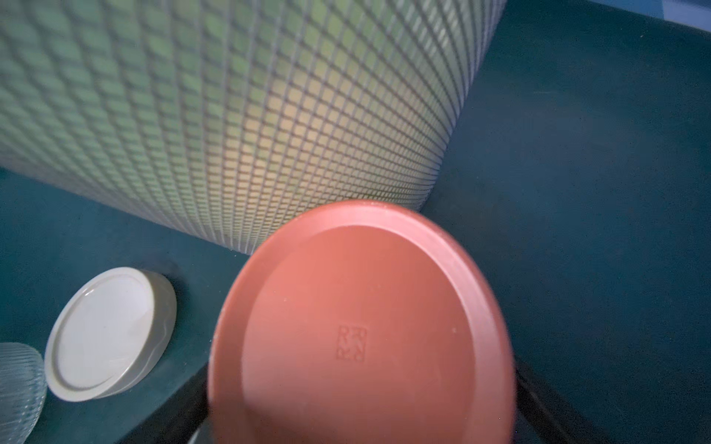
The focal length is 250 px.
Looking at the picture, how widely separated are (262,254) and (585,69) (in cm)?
31.6

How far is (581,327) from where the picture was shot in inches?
5.99

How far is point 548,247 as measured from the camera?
0.173 meters

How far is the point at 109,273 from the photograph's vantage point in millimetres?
191

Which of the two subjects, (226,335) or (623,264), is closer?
(226,335)

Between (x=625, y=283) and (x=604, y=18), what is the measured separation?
25.6cm

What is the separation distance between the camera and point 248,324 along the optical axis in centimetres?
7.0

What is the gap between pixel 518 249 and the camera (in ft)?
0.577

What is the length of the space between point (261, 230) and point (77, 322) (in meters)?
0.206

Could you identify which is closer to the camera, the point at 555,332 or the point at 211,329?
the point at 555,332

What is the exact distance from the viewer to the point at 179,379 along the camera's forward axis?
0.568 feet

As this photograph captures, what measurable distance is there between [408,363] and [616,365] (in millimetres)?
165

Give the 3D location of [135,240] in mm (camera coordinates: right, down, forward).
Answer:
(-199, 26, 225)

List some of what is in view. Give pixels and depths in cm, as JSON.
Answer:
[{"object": "rust lid", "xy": [361, 326], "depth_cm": 6.7}]

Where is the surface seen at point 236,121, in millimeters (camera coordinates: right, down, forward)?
(-25, -17, 53)

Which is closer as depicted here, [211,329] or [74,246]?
[211,329]

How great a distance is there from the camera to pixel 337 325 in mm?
67

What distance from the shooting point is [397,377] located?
0.062 metres
